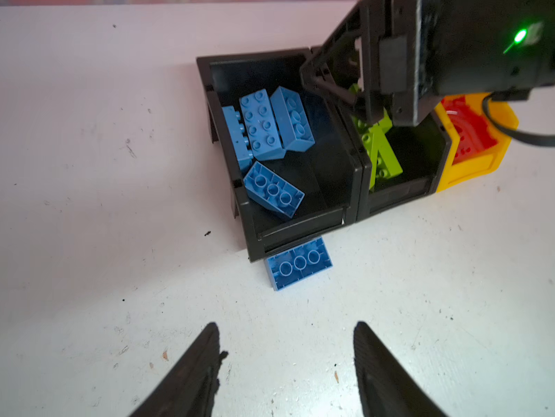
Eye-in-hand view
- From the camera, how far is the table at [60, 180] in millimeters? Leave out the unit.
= 243
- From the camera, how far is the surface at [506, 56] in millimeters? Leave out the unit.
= 112
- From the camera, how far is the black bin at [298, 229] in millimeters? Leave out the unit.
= 227
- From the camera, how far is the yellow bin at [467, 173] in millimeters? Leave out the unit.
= 289
